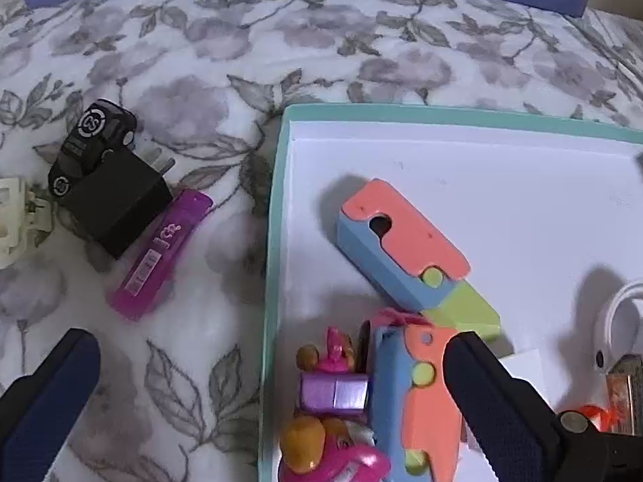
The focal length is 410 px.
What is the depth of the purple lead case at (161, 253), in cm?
22.7
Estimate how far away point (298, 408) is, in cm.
15.4
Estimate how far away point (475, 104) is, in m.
0.255
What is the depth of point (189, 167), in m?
0.253
